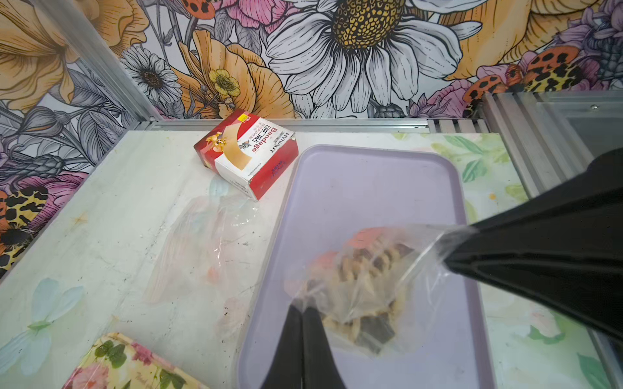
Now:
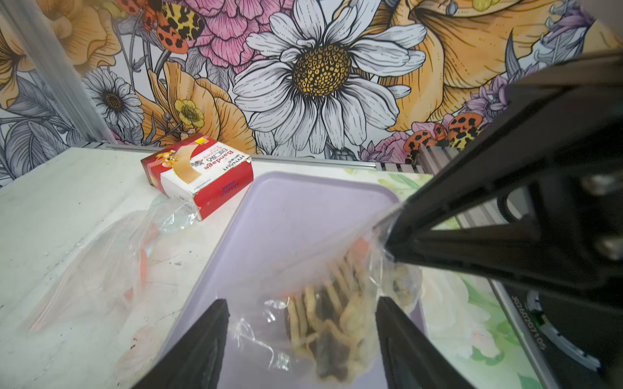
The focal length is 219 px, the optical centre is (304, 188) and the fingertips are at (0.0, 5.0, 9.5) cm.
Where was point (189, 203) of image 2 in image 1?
[245, 188]
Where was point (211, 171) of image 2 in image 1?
[259, 154]
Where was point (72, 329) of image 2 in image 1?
[179, 298]
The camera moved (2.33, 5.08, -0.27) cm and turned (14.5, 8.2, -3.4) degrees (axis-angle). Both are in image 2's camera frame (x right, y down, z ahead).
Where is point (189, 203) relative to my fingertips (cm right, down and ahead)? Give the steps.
Same point in image 1: (245, 188)
Lens distortion: small
With the camera's turn undone = (245, 188) rotated by (-14.5, -8.2, 3.4) degrees = (206, 241)
Disparity in y = 241 - 203 = 38 px
Pixels from centre = 241 - 188 = 53 px
Depth = (focal length · move down - pixels from centre · move ahead) / disparity = (219 · 5.08 - 53 · (-0.27)) / 38 = (1112.52 - (-14.31)) / 38 = 1126.83 / 38 = 29.7 cm
Right of the camera ≈ -15.7 cm
Down from the camera ≈ 1.9 cm
Offset = (right, down, depth) - fingertips = (-15.7, 1.9, 29.7) - (0.0, 5.0, 9.5) = (-15.7, -3.1, 20.2) cm
Would closing now pinch that exact spot? no
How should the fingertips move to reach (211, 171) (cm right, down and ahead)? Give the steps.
Same point in image 1: (259, 154)
Lens distortion: small
With the camera's turn undone = (259, 154) rotated by (-14.5, -8.2, 3.4) degrees = (226, 206)
Disparity in y = 206 - 171 = 35 px
Pixels from centre = 206 - 188 = 18 px
Depth = (focal length · move down - pixels from centre · move ahead) / disparity = (219 · 5.08 - 18 · (-0.27)) / 35 = (1112.52 - (-4.86)) / 35 = 1117.38 / 35 = 31.9 cm
Right of the camera ≈ -13.7 cm
Down from the camera ≈ -2.2 cm
Offset = (right, down, depth) - fingertips = (-13.7, -2.2, 31.9) - (0.0, 5.0, 9.5) = (-13.7, -7.2, 22.4) cm
Would closing now pinch that exact spot? no
